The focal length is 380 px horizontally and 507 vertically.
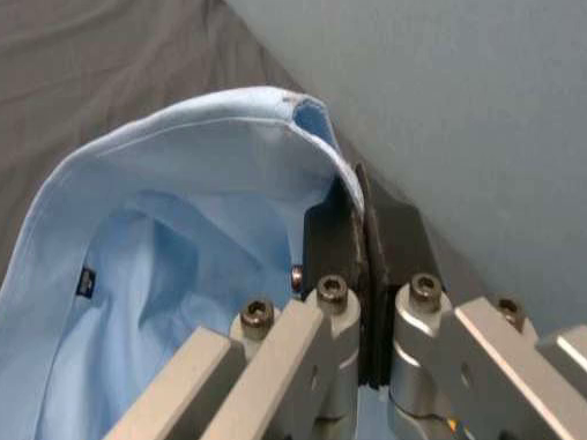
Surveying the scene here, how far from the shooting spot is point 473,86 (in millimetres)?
390

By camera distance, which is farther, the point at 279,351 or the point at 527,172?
the point at 527,172

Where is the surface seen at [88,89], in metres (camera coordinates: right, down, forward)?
(-0.233, -0.112, 0.436)

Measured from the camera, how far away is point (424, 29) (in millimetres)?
409

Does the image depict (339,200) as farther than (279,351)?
Yes

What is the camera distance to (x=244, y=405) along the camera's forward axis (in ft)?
0.21

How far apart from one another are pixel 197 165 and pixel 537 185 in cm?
37.1

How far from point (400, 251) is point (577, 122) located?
336 millimetres

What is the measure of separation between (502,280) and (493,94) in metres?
0.17

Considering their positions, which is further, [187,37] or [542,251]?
[187,37]

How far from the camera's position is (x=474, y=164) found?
1.377ft

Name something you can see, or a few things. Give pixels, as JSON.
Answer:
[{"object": "shirt", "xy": [171, 256]}]

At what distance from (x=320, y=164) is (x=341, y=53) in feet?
1.36

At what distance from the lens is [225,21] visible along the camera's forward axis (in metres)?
0.60

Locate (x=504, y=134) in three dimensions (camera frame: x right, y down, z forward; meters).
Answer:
(0.226, -0.068, 0.383)

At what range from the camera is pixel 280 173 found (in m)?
0.13

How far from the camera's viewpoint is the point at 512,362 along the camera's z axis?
0.07 meters

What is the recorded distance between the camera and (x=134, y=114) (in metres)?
0.44
